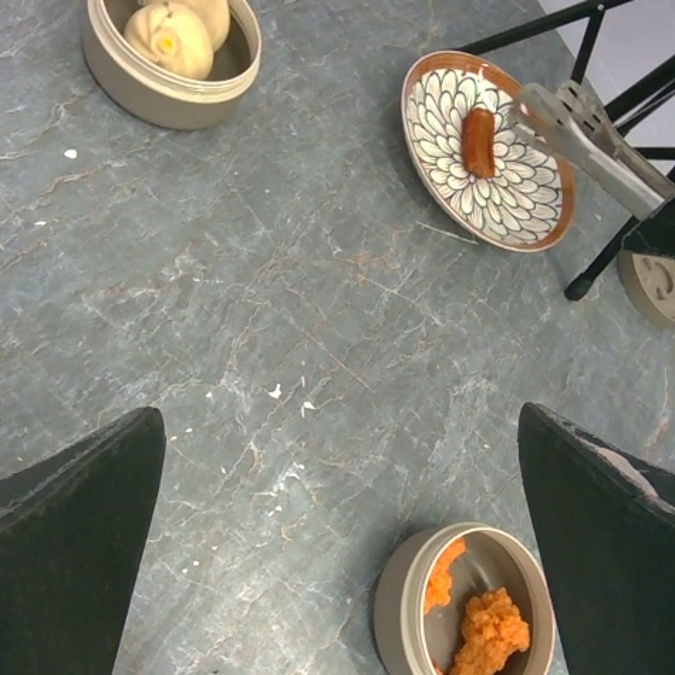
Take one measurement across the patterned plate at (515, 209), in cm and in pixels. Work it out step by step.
Physical size ≈ 20.7 cm
Edges: (423, 56), (543, 250)
Size in pixels = √((543 - 423)² + (250 - 56)²) = 228 px
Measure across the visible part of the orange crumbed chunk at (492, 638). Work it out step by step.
Physical size ≈ 4.3 cm
Edges: (461, 631), (528, 647)
Size in pixels = √((528 - 461)² + (647 - 631)²) = 69 px
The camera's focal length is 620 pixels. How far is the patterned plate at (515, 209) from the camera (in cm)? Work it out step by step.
Distance = focal length · physical size / size in pixels = 620 · 20.7 / 228 = 56.3 cm
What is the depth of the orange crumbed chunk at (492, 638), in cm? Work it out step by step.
Distance = focal length · physical size / size in pixels = 620 · 4.3 / 69 = 38.6 cm
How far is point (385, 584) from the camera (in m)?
0.391
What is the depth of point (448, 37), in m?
0.641
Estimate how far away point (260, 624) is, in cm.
36.1
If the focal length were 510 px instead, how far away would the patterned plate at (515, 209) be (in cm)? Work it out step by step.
Distance = focal length · physical size / size in pixels = 510 · 20.7 / 228 = 46.3 cm
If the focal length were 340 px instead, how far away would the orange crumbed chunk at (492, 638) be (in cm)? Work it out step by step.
Distance = focal length · physical size / size in pixels = 340 · 4.3 / 69 = 21.2 cm
